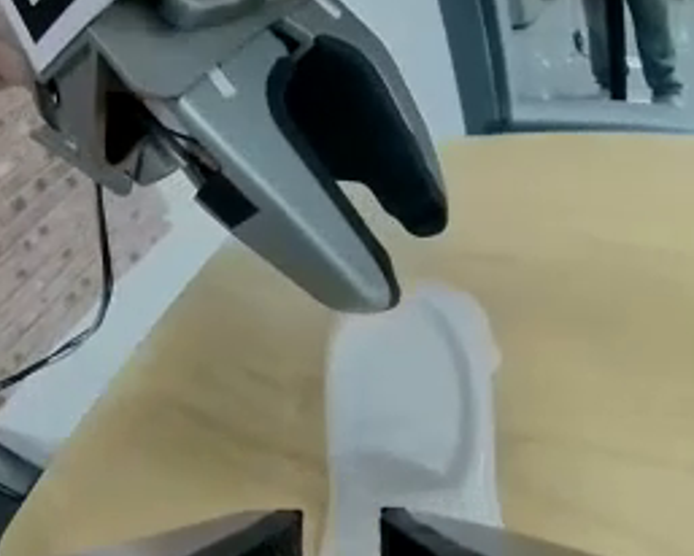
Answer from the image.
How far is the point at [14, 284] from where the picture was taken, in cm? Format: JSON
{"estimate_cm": 111.7}

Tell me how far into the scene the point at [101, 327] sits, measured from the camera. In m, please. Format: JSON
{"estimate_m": 1.368}

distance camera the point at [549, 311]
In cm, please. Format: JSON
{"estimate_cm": 25.2}

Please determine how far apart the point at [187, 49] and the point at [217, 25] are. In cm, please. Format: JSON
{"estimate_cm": 1.4}

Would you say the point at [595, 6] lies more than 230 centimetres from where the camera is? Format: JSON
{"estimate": false}

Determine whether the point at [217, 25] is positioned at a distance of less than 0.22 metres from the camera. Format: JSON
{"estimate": true}

